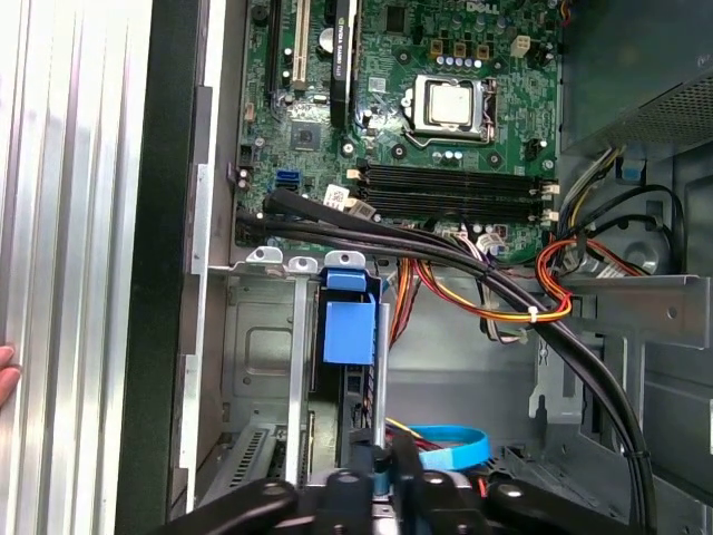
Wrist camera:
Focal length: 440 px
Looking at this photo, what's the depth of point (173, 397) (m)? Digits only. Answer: 0.166
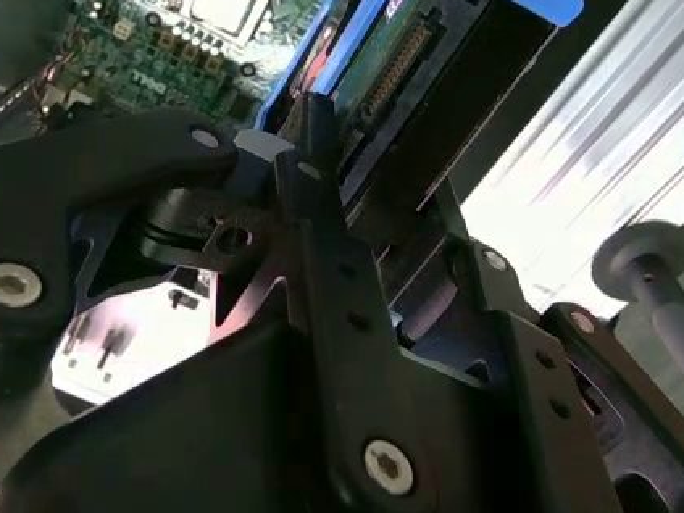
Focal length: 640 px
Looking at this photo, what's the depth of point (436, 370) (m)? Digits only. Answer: 0.096
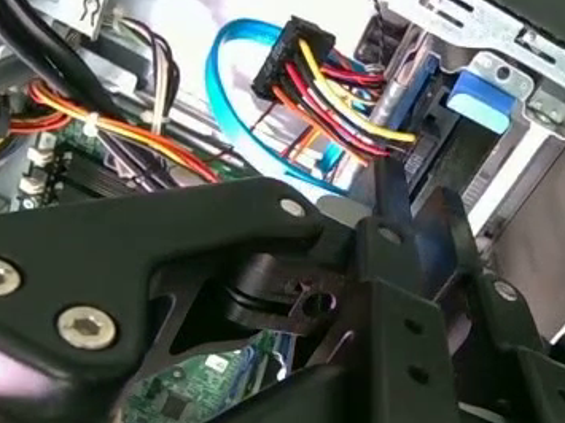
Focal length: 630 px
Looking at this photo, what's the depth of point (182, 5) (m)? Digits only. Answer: 0.333
